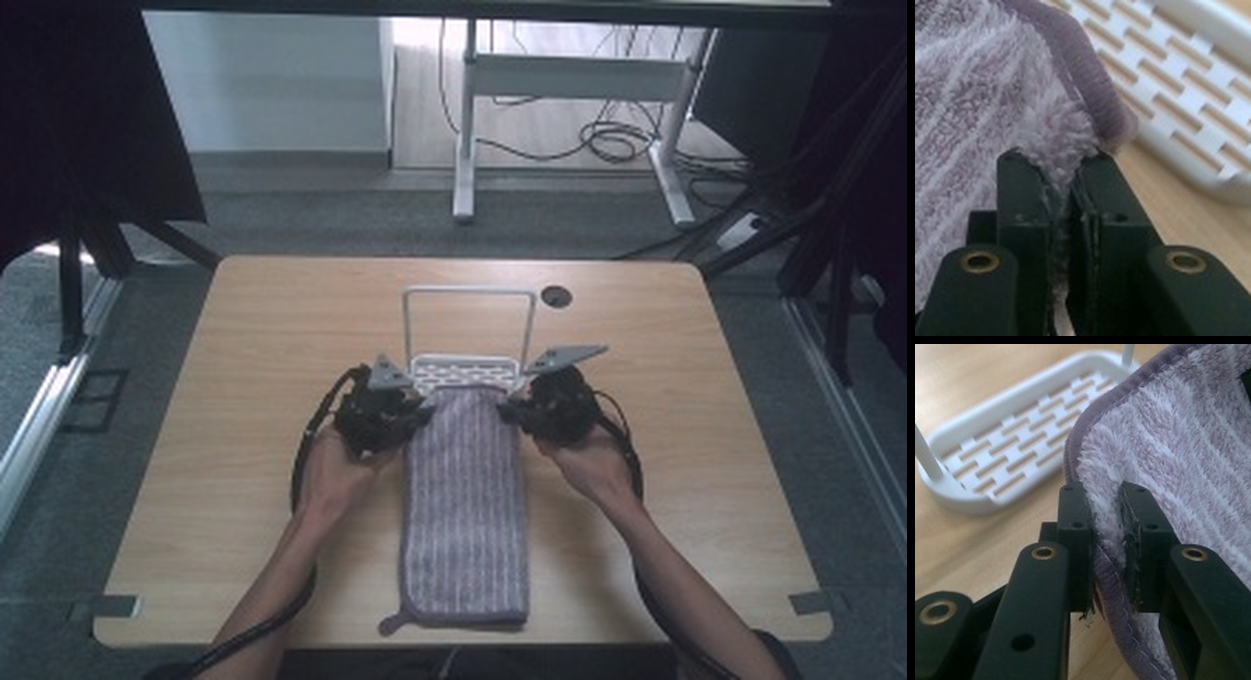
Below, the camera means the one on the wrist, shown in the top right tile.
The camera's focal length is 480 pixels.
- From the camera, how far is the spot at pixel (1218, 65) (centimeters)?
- About 20.5 centimeters.
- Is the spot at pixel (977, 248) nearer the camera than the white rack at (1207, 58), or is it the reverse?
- The spot at pixel (977, 248).
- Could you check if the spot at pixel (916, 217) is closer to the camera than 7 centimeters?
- No.
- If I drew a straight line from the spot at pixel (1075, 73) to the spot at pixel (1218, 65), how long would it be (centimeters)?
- About 11.5 centimeters.
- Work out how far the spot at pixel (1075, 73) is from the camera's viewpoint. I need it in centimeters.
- About 10.7 centimeters.
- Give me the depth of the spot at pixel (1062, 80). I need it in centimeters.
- About 10.6 centimeters.
